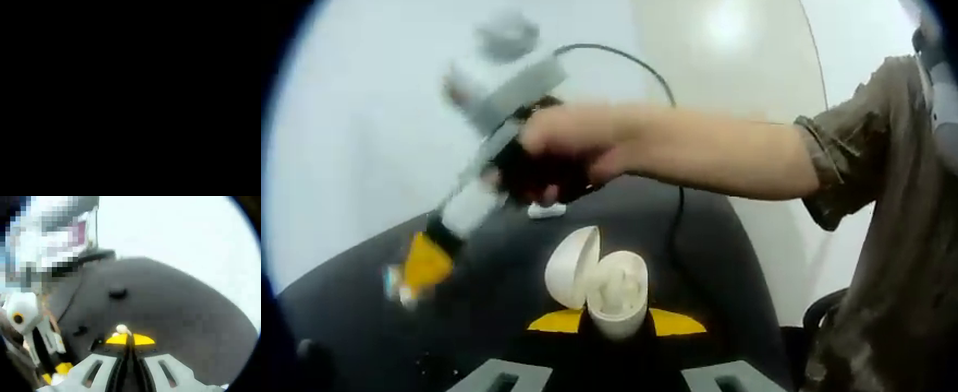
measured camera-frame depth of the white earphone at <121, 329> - 11.9 centimetres
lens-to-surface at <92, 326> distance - 16.3 centimetres
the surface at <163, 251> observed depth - 54.3 centimetres
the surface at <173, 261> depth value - 49.8 centimetres
